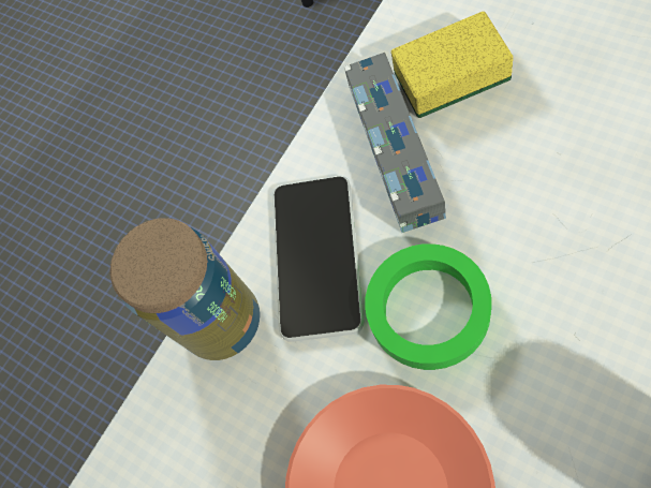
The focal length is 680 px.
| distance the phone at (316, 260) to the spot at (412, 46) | 23.3 cm |
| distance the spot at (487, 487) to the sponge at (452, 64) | 38.3 cm |
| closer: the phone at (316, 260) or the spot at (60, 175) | The phone at (316, 260) |
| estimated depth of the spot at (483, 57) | 65.3 cm |
